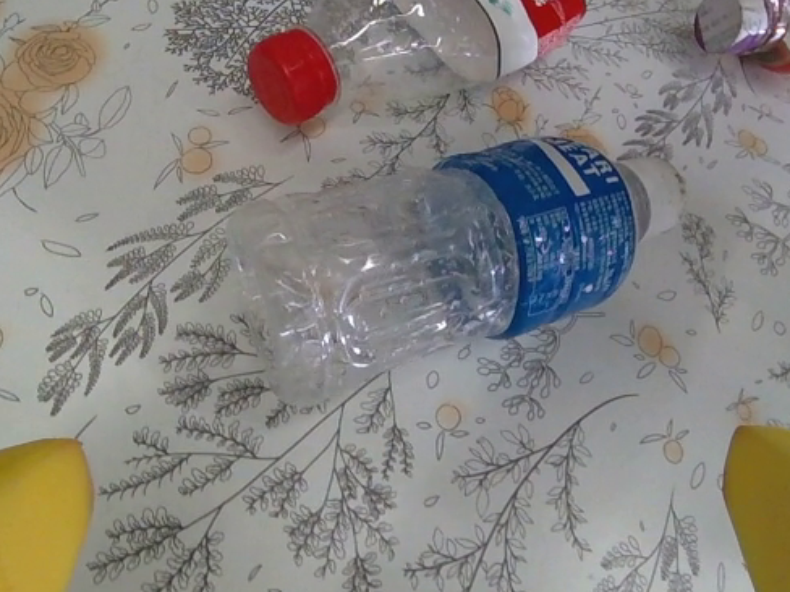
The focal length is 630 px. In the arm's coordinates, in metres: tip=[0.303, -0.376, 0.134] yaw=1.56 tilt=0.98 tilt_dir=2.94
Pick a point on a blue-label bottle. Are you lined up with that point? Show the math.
Blue-label bottle: pixel (436, 266)
Spot straight below the gripper: (301, 523)
Error right in the picture ≈ 0.025 m
Error up in the picture ≈ 0.060 m
Picture right, in the arm's axes = (cos(yaw), sin(yaw)) = (cos(1.56), sin(1.56)) = (0.011, 1.000)
Picture up, in the arm's axes = (-sin(yaw), cos(yaw)) = (-1.000, 0.011)
Move = error right × picture right + error up × picture up = 0.025 × (0.011, 1.000) + 0.060 × (-1.000, 0.011) = (-0.060, 0.026) m
Target = tip + move = (0.303, -0.376) + (-0.060, 0.026) = (0.243, -0.350) m
Length of the move = √((-0.060)² + 0.026²) = 0.065 m
Lined up (within 0.02 m)? 0.065 ≥ 0.02, so no
